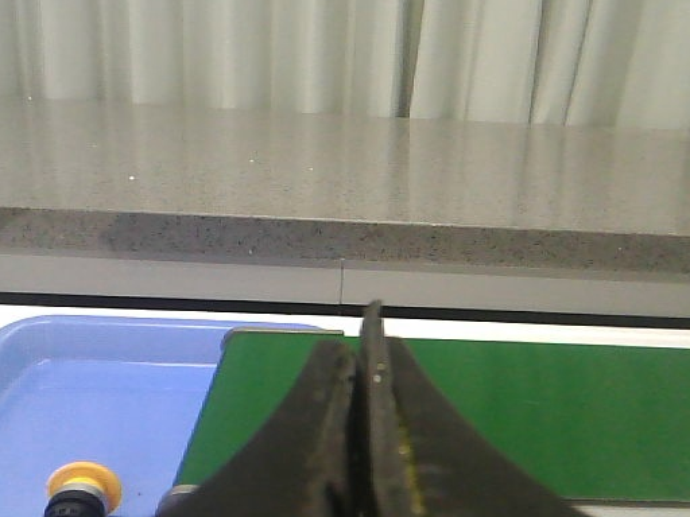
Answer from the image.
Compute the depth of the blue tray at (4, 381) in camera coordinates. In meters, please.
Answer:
Around 0.487 meters.
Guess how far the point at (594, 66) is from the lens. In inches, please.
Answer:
That's 44.2 inches.
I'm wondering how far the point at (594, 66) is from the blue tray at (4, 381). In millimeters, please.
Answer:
That's roughly 1017 millimeters.
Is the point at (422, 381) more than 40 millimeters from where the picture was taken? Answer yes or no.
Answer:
yes
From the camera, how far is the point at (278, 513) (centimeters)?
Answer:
That's 6.8 centimeters.
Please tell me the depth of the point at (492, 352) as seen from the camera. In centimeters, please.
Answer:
Approximately 43.3 centimeters.
